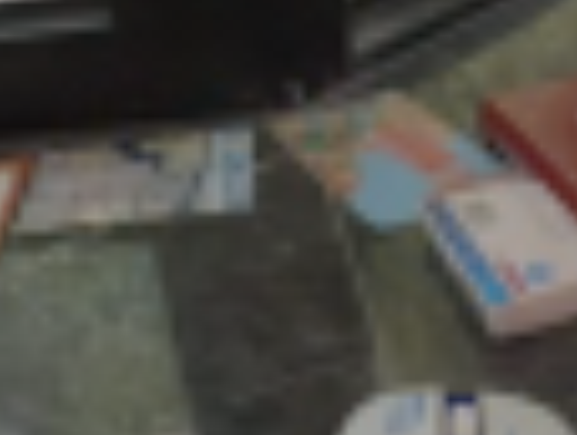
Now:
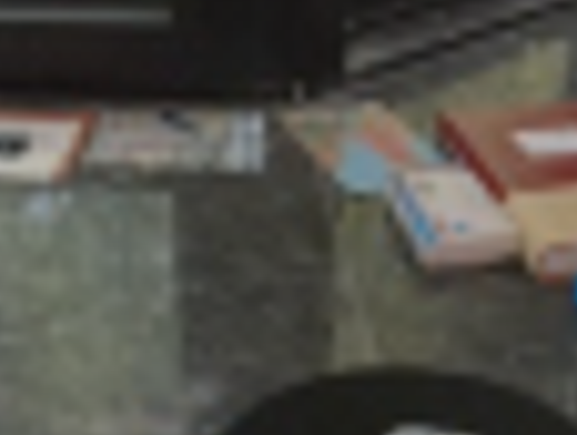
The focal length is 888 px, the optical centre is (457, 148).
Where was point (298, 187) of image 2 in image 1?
[303, 229]
